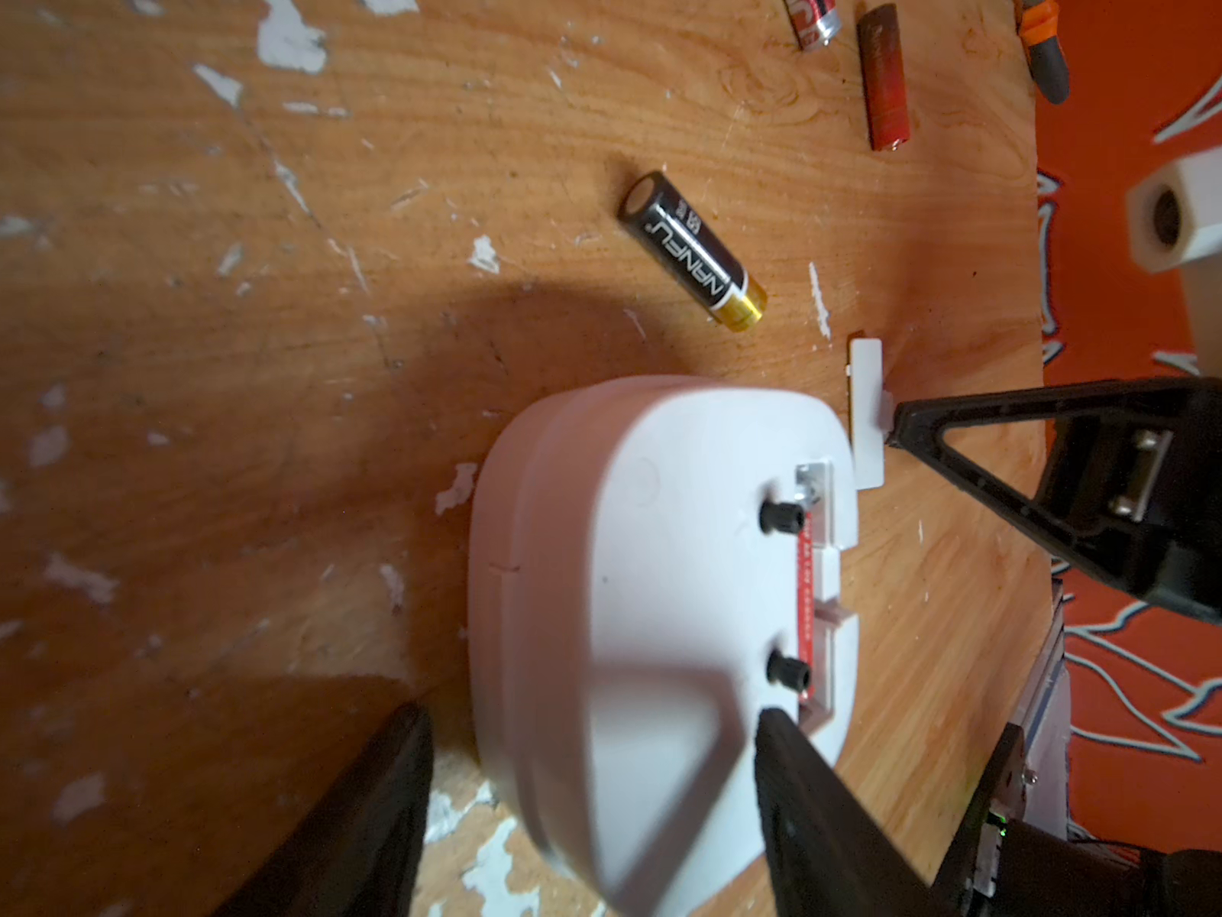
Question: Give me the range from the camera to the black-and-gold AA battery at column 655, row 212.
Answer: 4.7 inches

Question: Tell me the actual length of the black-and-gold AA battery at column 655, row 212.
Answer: 2.0 inches

